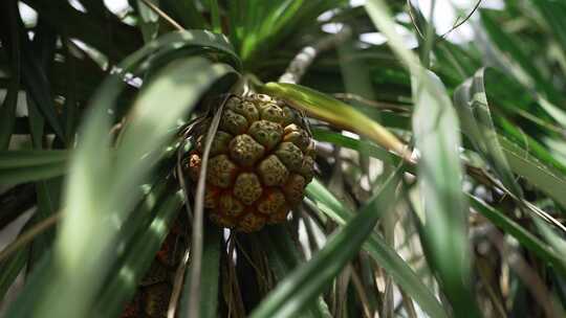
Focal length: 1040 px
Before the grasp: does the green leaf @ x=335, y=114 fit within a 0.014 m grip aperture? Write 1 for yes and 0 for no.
0
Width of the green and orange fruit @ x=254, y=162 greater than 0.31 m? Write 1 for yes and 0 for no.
0
